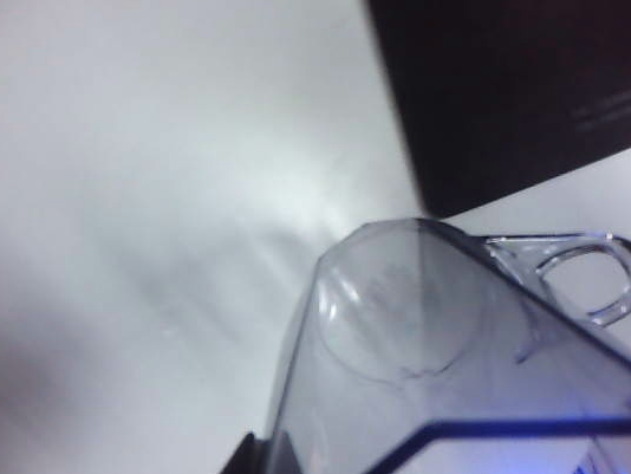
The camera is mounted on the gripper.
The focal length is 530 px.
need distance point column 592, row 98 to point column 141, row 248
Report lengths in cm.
23.3 centimeters
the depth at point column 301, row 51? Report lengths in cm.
22.9 centimeters
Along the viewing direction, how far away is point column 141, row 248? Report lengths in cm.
21.1 centimeters
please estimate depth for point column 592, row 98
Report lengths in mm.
275 millimeters
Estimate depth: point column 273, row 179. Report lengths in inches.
8.9 inches
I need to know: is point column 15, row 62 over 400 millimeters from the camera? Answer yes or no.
No
